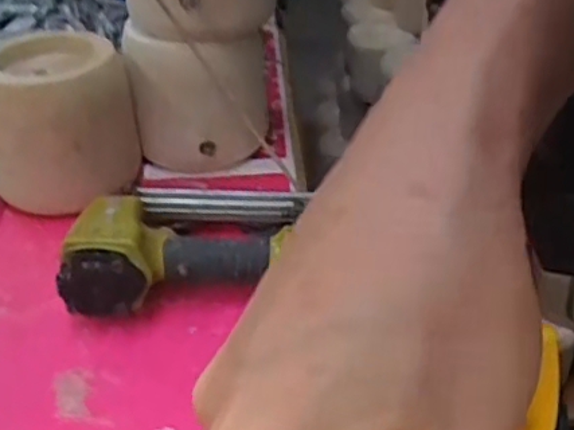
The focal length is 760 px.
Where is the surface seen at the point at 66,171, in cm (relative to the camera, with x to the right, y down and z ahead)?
(-19.6, -3.9, 66.8)

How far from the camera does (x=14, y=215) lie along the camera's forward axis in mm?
685

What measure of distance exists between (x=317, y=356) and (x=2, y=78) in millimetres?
556

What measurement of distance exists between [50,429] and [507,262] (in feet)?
1.325

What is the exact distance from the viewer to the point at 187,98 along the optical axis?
681 mm

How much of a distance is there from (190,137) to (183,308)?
217 mm

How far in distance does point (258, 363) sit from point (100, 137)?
54.7 cm

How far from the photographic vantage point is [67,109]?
2.026 ft

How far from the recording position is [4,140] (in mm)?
640

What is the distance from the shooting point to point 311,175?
5.532ft

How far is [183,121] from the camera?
2.330ft

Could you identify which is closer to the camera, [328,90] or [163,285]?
[163,285]

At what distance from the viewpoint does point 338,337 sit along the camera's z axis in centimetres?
14.6

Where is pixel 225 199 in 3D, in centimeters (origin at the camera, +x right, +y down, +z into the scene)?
(-5.4, -1.3, 65.9)

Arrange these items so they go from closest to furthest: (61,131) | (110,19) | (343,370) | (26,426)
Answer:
(343,370) < (26,426) < (61,131) < (110,19)

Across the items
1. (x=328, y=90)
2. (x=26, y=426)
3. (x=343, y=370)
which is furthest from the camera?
(x=328, y=90)

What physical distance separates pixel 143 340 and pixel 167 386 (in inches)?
1.95

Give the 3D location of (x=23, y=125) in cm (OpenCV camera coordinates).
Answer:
(-21.8, -7.4, 62.2)

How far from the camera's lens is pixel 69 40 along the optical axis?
696 millimetres

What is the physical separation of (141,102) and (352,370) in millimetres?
622

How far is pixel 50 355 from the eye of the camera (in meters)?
0.535

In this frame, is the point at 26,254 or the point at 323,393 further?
the point at 26,254

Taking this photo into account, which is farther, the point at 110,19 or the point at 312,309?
the point at 110,19
